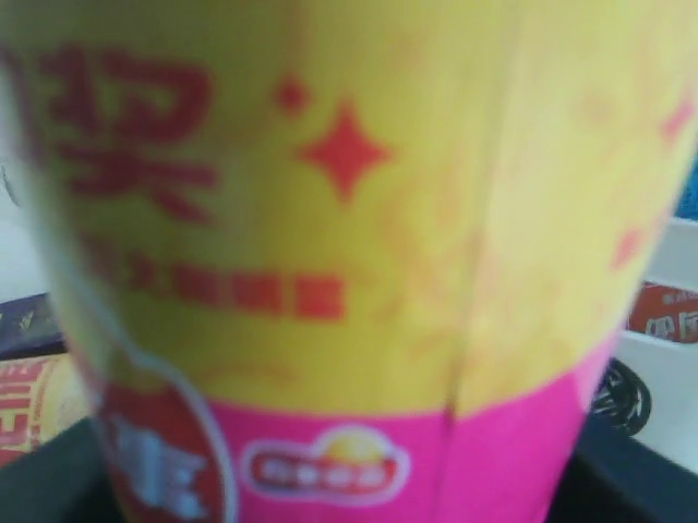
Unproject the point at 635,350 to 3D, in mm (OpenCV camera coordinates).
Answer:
(99, 39, 187)

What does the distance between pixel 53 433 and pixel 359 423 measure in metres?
0.213

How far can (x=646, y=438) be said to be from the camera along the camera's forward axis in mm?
215

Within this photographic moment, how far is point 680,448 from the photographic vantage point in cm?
21.2

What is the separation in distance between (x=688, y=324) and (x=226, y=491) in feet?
0.758

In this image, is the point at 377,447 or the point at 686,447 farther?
the point at 686,447

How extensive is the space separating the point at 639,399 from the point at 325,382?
0.190 m

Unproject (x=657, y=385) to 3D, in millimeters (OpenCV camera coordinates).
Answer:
(111, 52, 194)

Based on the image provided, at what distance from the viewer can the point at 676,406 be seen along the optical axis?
19.7cm

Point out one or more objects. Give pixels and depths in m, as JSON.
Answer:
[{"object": "black scribble", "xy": [622, 399], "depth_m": 0.206}]

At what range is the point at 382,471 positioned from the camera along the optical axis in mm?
59

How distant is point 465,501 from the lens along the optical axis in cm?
6.0

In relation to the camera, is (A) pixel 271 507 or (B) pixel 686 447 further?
(B) pixel 686 447

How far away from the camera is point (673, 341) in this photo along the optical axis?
17.9 centimetres

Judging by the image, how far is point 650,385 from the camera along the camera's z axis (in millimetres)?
195

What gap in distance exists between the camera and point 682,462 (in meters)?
0.218

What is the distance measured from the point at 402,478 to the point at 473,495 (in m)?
0.010
